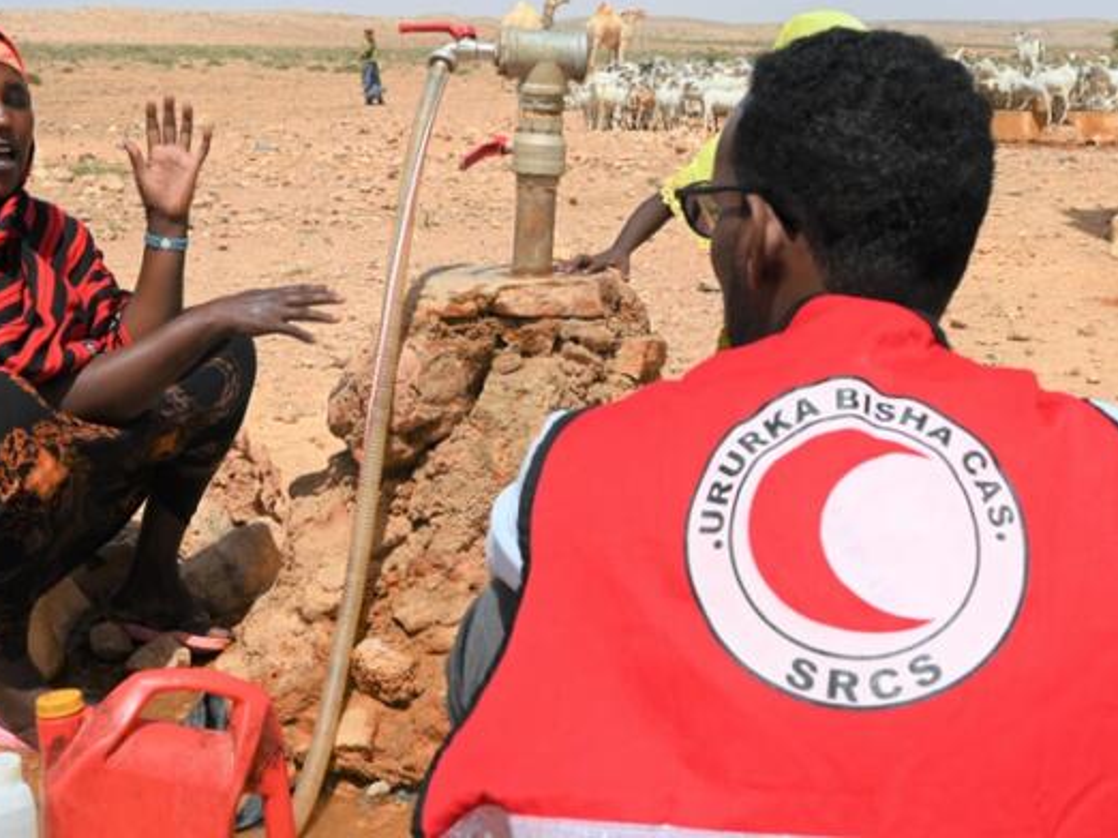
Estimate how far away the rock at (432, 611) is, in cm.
295.7
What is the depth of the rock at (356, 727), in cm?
296.1
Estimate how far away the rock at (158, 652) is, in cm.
340.6
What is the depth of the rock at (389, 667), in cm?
294.5
